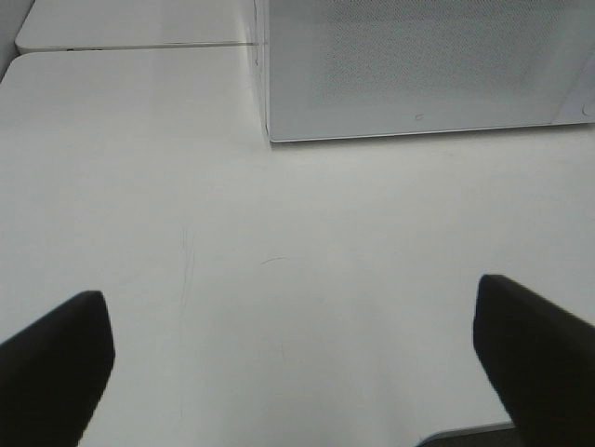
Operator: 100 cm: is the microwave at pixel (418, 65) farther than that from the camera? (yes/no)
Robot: No.
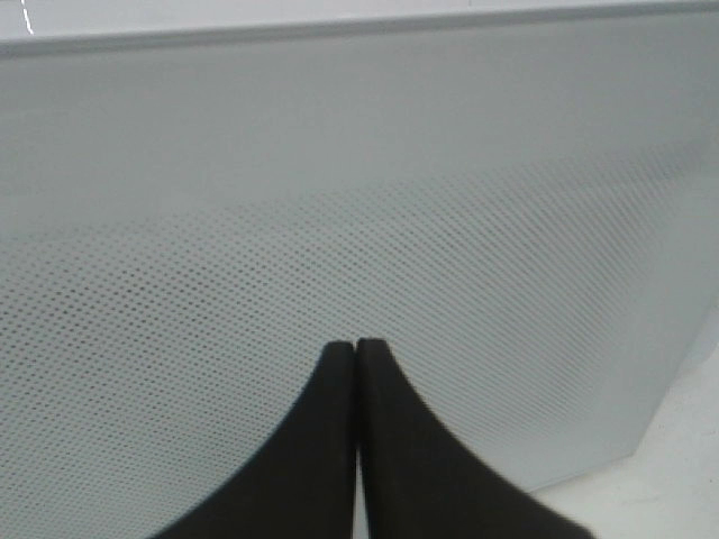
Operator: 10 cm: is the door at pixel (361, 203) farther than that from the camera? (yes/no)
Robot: Yes.
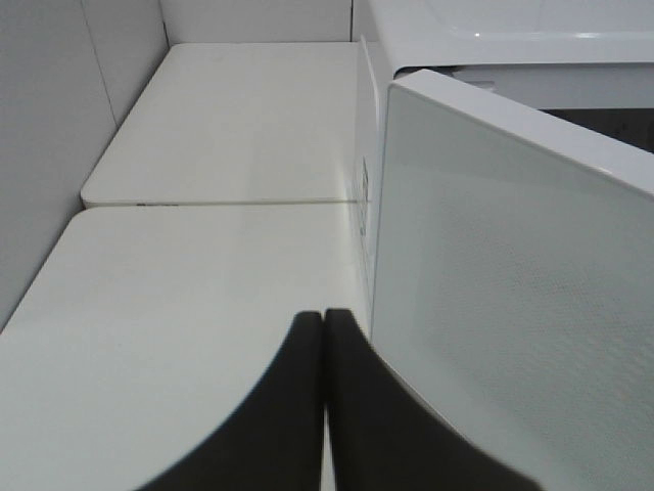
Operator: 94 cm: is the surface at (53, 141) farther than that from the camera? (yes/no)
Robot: No.
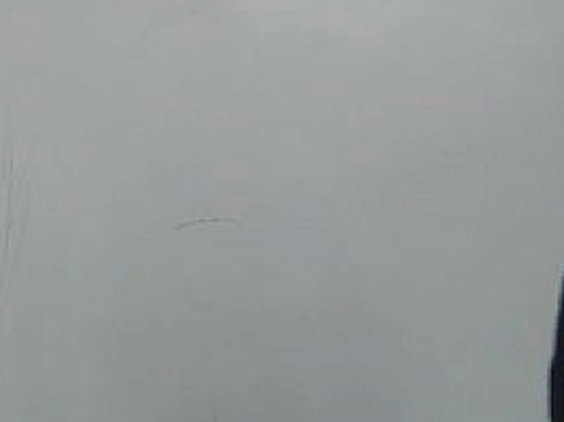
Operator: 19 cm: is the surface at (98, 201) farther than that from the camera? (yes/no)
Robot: Yes.
